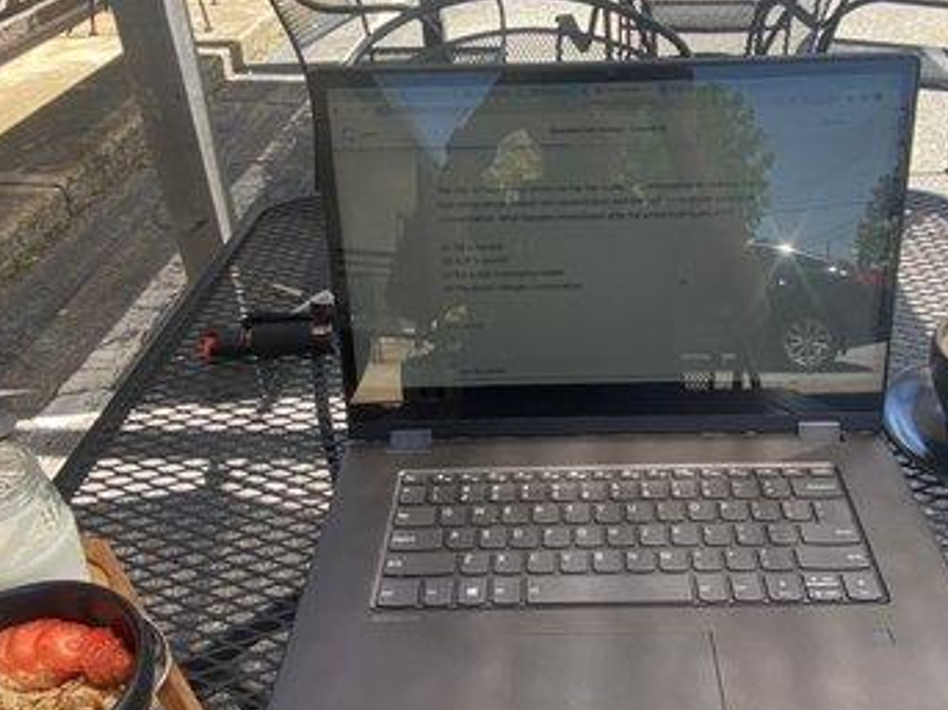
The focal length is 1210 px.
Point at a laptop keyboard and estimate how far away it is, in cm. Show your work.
Position in the image: (623, 540)
Edge pixels: (391, 540), (860, 534)
Size in pixels = sqrt((860 - 391)^2 + (540 - 534)^2) = 469 px
Actual size: about 27.1 cm
Distance = focal length * actual size / size in pixels = 1210 * 27.1 / 469 = 69.9 cm
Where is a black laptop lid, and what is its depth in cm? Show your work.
Position in the image: (614, 241)
Edge pixels: (333, 252), (896, 230)
Size in pixels = sqrt((896 - 333)^2 + (252 - 230)^2) = 563 px
Actual size: about 34.2 cm
Distance = focal length * actual size / size in pixels = 1210 * 34.2 / 563 = 73.5 cm
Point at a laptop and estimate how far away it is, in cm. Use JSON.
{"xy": [626, 446], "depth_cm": 76.0}
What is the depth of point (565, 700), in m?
0.61
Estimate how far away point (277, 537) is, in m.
0.76
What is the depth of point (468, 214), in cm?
72.9
